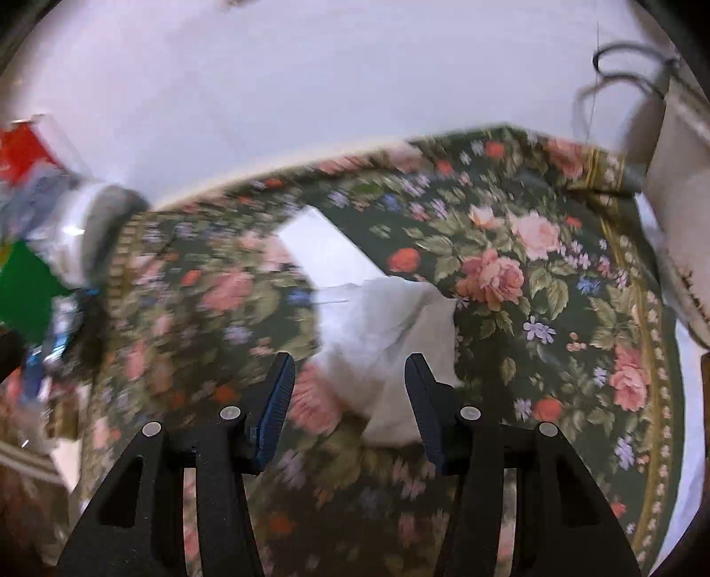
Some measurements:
| distance camera to the floral tablecloth located at (x=510, y=275) | 194 mm. |
| the crumpled white tissue located at (x=391, y=337) distance to camera | 185 mm. |
| camera depth of the flat white box located at (x=328, y=253) | 235 mm. |
